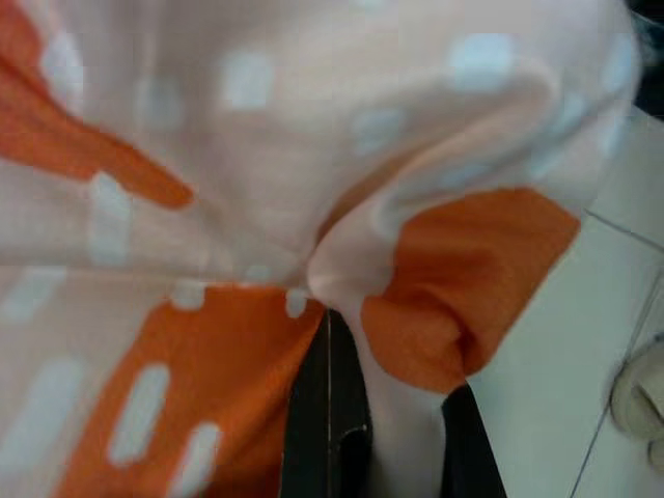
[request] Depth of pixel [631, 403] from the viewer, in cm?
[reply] 65.6
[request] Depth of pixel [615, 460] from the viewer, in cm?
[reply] 65.0
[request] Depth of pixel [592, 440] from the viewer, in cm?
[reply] 65.4
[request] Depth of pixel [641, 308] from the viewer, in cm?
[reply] 67.9
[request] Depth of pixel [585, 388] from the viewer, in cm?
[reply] 66.4
